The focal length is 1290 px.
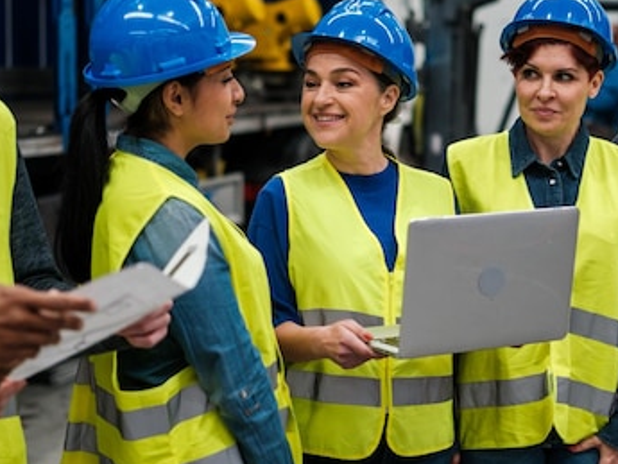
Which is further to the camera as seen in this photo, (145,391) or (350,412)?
(350,412)

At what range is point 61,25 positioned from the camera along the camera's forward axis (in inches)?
212

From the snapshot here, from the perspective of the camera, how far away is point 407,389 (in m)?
2.19

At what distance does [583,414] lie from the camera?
2278 millimetres

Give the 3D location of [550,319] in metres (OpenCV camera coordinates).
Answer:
(0.40, 0.14, 2.12)

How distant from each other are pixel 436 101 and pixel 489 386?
23.2ft

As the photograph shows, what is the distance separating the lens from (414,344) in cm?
198

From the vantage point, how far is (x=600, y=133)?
8.06 meters

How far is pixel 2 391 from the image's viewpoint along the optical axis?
1.49 metres

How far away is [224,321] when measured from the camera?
1.81m

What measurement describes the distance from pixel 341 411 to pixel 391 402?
0.09 meters

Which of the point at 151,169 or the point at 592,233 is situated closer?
the point at 151,169

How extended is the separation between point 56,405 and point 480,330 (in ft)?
12.0

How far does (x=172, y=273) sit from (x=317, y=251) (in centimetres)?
71

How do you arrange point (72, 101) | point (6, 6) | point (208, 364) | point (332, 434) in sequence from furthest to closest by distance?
1. point (6, 6)
2. point (72, 101)
3. point (332, 434)
4. point (208, 364)

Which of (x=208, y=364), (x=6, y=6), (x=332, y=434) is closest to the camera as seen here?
(x=208, y=364)

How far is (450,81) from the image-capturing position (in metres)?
9.17

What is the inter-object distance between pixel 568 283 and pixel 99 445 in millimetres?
795

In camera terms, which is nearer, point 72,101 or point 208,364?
point 208,364

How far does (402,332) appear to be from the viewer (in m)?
1.96

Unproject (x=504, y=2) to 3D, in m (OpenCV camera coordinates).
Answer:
(1.86, -2.19, 12.35)

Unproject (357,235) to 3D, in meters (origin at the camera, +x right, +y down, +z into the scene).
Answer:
(0.08, 0.01, 2.17)

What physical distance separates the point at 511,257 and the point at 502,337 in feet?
0.47
